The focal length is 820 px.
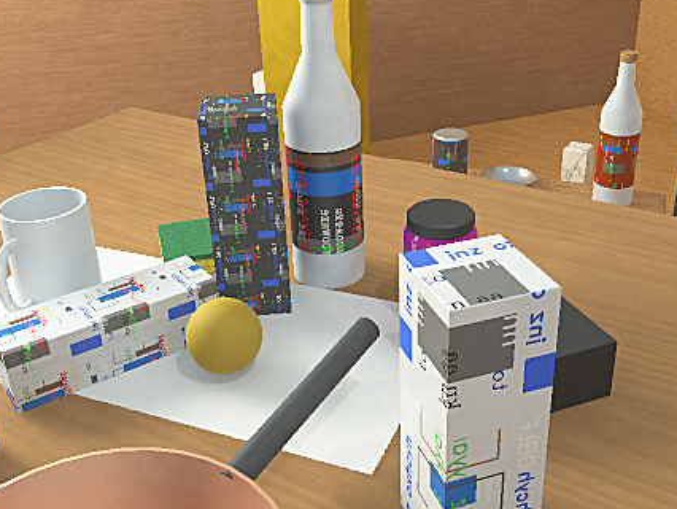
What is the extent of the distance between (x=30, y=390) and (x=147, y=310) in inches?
4.48

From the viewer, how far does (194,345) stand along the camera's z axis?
68.9 centimetres

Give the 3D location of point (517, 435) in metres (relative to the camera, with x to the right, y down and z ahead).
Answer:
(0.105, 0.106, 0.483)

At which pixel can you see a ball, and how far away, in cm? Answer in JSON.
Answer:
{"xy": [224, 336], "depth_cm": 68.0}

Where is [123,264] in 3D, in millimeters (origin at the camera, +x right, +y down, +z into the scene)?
(-240, 11, 908)

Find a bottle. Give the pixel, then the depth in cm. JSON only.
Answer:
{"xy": [323, 153], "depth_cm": 77.5}

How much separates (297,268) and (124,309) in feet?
0.677

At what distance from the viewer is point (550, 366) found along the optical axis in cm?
46.7

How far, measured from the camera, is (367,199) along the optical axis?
1039mm

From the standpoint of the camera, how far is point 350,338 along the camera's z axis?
63.7cm

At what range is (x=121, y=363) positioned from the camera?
721 mm

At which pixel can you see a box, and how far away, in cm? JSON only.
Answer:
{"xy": [245, 199], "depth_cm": 74.4}

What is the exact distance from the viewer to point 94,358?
0.704 metres

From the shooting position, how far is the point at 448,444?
46.9 centimetres

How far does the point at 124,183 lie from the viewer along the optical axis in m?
1.119

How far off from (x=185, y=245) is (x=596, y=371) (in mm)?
452

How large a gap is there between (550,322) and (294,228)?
419 mm
